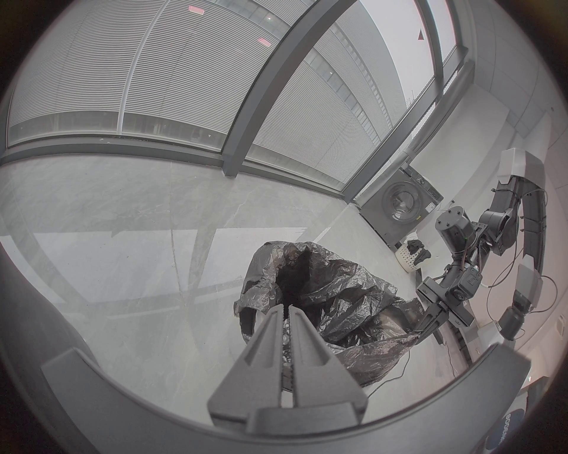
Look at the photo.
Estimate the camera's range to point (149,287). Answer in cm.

26.2cm, roughly.

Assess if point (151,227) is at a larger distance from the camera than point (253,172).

no

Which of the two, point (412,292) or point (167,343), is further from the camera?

It would be point (412,292).

